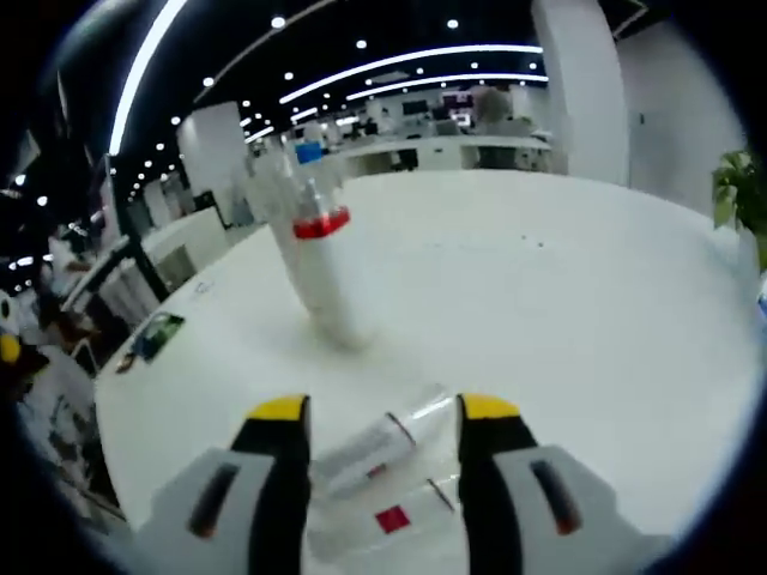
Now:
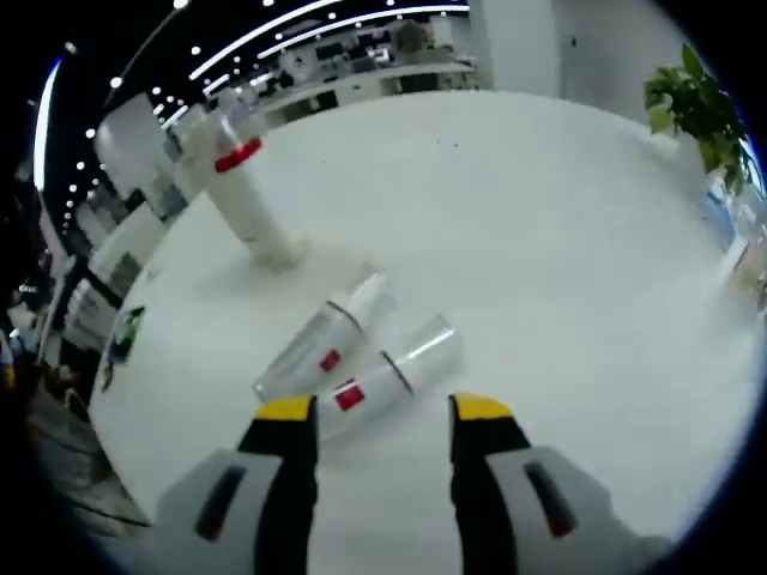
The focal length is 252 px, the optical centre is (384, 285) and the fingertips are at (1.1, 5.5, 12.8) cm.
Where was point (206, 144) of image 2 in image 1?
[288, 199]
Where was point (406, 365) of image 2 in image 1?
[450, 485]
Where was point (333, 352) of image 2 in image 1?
[382, 465]
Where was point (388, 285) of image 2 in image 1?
[450, 402]
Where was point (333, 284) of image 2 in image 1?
[395, 388]
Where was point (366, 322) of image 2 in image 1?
[419, 438]
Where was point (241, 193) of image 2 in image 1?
[317, 263]
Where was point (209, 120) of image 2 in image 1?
[295, 176]
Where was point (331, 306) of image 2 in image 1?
[389, 417]
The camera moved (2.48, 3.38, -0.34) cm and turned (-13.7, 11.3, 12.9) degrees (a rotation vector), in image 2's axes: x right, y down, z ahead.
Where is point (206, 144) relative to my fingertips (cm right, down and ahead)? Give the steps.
Match in image 1: (288, 199)
Lens distortion: too large to triangulate
Estimated depth ≈ 15.0 cm
Right of the camera ≈ -15.3 cm
Down from the camera ≈ -12.2 cm
From the fingertips = (right, down, depth) - fingertips = (-15.3, -12.2, 15.0) - (1.1, 5.5, 12.8) = (-16.4, -17.7, 2.2) cm
Between the fingers? no
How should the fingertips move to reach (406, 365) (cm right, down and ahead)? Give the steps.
Match in image 1: (450, 485)
Lens distortion: too large to triangulate
Estimated depth ≈ 12.8 cm
Right of the camera ≈ 1.2 cm
Down from the camera ≈ 4.3 cm
From the fingertips = (right, down, depth) - fingertips = (1.2, 4.3, 12.8) - (1.1, 5.5, 12.8) = (0.1, -1.2, 0.0) cm
Between the fingers? maybe
